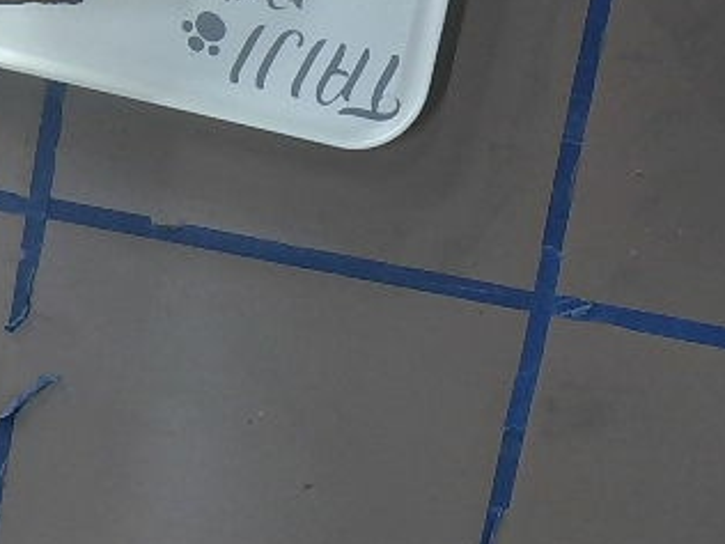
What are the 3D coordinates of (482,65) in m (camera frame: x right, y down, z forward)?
(0.056, -0.096, 0.495)

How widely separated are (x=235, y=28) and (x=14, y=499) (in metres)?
0.252

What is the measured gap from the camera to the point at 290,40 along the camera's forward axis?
1.653 feet

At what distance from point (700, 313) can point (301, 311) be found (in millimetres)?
190

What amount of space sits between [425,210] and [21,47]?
205 mm

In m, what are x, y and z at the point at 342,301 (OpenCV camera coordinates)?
(-0.009, 0.014, 0.509)

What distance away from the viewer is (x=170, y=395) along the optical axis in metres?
0.521

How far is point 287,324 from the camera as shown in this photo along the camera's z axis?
0.513 m

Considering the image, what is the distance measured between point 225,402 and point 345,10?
0.194 metres

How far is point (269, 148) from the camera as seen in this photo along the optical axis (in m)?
0.509

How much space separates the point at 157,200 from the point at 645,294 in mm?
236

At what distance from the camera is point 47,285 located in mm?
524

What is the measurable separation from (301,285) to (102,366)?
0.104m

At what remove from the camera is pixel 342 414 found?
51.3 cm

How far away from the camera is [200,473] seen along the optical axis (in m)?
0.522

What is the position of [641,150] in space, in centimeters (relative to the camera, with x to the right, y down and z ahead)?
(13.0, -5.7, 48.9)

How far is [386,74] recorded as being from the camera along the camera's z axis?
50.0 cm

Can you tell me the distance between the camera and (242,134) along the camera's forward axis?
0.510 meters
